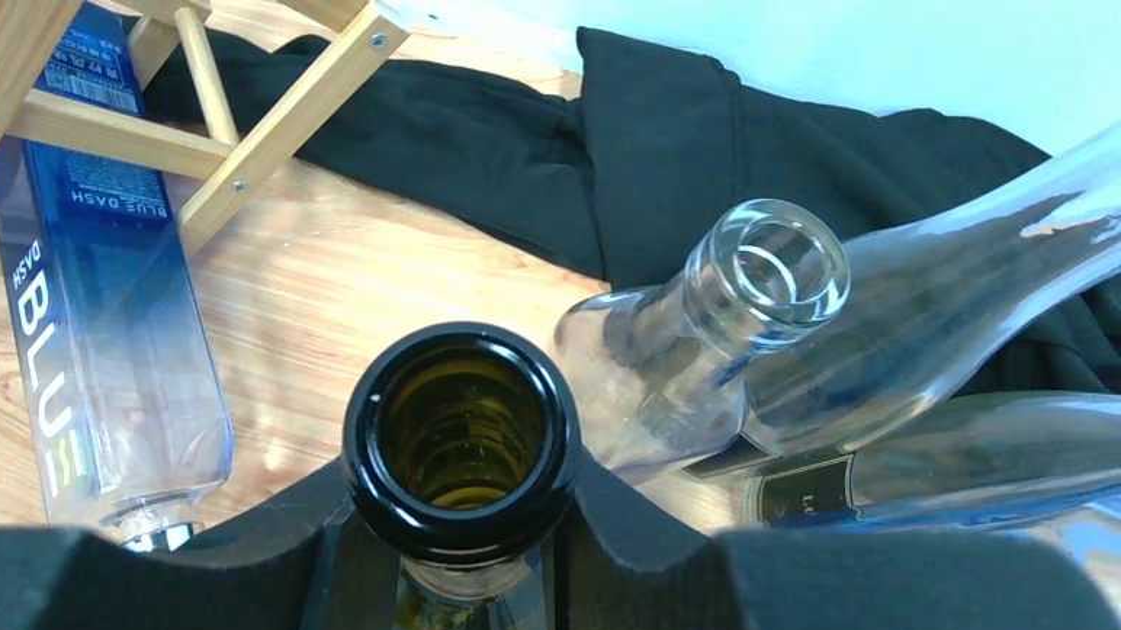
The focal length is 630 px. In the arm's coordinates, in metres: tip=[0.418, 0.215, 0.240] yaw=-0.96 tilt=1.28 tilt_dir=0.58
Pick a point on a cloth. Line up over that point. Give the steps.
Cloth: pixel (597, 177)
Spot straight below the gripper: (474, 426)
Offset right in the image ≈ 0.080 m
Offset up in the image ≈ 0.197 m
Image right, in the arm's axes = (cos(yaw), sin(yaw)) = (cos(-0.96), sin(-0.96)) = (0.574, -0.819)
Image up, in the arm's axes = (-sin(yaw), cos(yaw)) = (0.819, 0.574)
Move = offset right × image right + offset up × image up = 0.080 × (0.574, -0.819) + 0.197 × (0.819, 0.574) = (0.207, 0.048) m
Goal = tip + move = (0.418, 0.215) + (0.207, 0.048) = (0.625, 0.263) m
Distance to move = √(0.207² + 0.048²) = 0.212 m
Already lined up (within 0.02 m)? 0.212 ≥ 0.02, so no
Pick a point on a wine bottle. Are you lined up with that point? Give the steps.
Wine bottle: pixel (657, 347)
Spot straight below the gripper: (474, 426)
Offset right in the image ≈ 0.046 m
Offset up in the image ≈ 0.022 m
Image right, in the arm's axes = (cos(yaw), sin(yaw)) = (cos(-0.96), sin(-0.96)) = (0.574, -0.819)
Image up, in the arm's axes = (-sin(yaw), cos(yaw)) = (0.819, 0.574)
Move = offset right × image right + offset up × image up = 0.046 × (0.574, -0.819) + 0.022 × (0.819, 0.574) = (0.044, -0.025) m
Goal = tip + move = (0.418, 0.215) + (0.044, -0.025) = (0.462, 0.190) m
Distance to move = √(0.044² + (-0.025)²) = 0.051 m
Lined up (within 0.02 m)? 0.051 ≥ 0.02, so no
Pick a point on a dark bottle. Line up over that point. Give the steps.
Dark bottle: pixel (461, 424)
Spot straight below the gripper: (474, 426)
Offset right in the image ≈ -0.004 m
Offset up in the image ≈ -0.008 m
Image right, in the arm's axes = (cos(yaw), sin(yaw)) = (cos(-0.96), sin(-0.96)) = (0.574, -0.819)
Image up, in the arm's axes = (-sin(yaw), cos(yaw)) = (0.819, 0.574)
Move = offset right × image right + offset up × image up = -0.004 × (0.574, -0.819) + (-0.008) × (0.819, 0.574) = (-0.009, -0.001) m
Goal = tip + move = (0.418, 0.215) + (-0.009, -0.001) = (0.409, 0.214) m
Distance to move = √((-0.009)² + (-0.001)²) = 0.009 m
Already lined up (within 0.02 m)? 0.009 < 0.02, so yes
